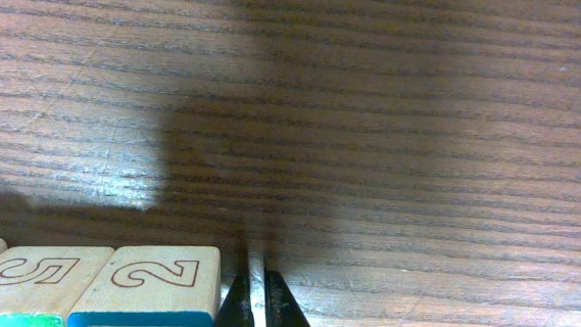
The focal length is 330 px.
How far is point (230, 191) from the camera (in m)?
0.093
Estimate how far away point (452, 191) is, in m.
0.096
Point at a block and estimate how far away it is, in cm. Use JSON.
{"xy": [142, 316], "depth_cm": 6.9}
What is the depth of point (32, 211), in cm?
9.1
